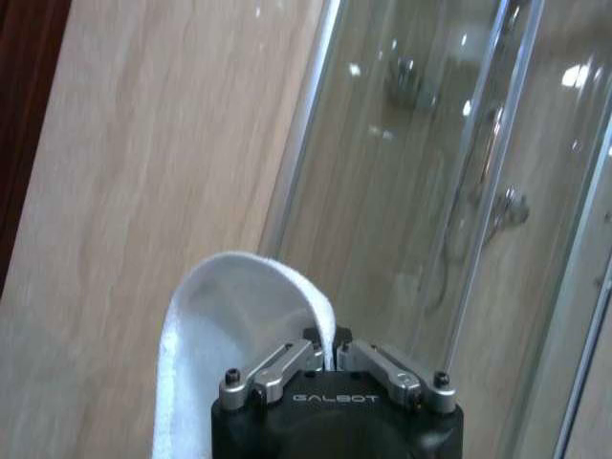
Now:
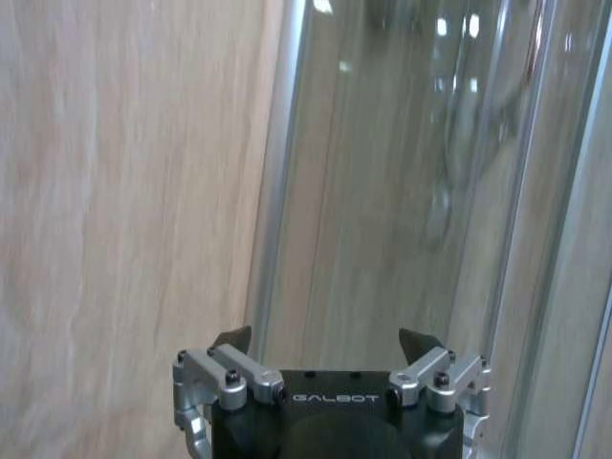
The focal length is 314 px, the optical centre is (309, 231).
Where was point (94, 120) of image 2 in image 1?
[147, 156]
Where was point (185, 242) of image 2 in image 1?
[196, 249]
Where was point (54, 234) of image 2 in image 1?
[111, 224]
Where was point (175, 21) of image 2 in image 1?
[211, 97]
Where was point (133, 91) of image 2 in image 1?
[175, 141]
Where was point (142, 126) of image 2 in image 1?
[177, 164]
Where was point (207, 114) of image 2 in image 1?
[227, 160]
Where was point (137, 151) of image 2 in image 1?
[171, 180]
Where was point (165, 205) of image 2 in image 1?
[186, 219]
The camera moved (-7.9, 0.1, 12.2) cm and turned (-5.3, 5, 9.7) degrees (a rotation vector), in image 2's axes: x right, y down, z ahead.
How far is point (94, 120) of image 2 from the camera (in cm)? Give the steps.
Match in image 1: (147, 156)
Lens distortion: small, but non-square pixels can throw off triangulation
Depth by eye ≈ 27.3 cm
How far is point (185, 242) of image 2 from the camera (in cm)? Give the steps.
Match in image 1: (196, 249)
Lens distortion: small
With the camera's turn undone = (196, 249) rotated by (5.3, -5, -9.7) degrees = (167, 242)
Parallax in x = 167 - 185 = -18 px
Pixels from centre = 167 - 309 = -142 px
Depth = (focal length · move right - pixels from centre · move ahead) / parallax = (314 · (-7.9) - (-142) · 12.2) / (-18) = (-2480.6 - (-1732.4)) / (-18) = -748.2 / (-18) = 41.6 cm
